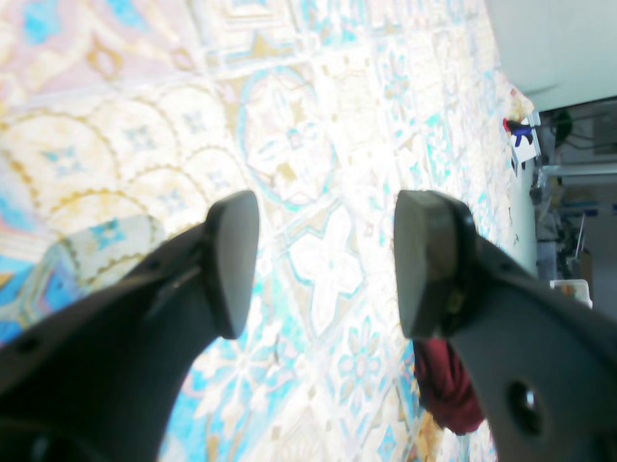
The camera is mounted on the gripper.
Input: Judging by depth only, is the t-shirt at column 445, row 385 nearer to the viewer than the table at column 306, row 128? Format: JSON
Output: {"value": false}
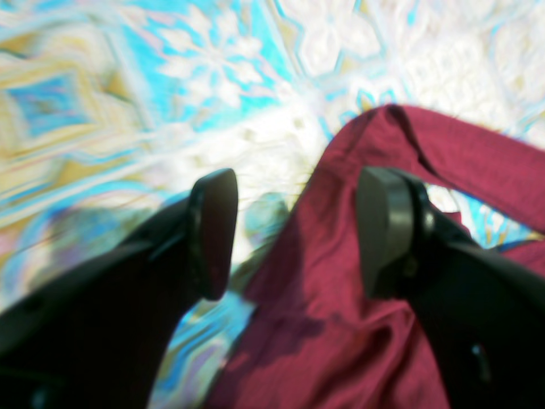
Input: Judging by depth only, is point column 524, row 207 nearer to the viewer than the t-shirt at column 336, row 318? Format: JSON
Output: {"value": false}
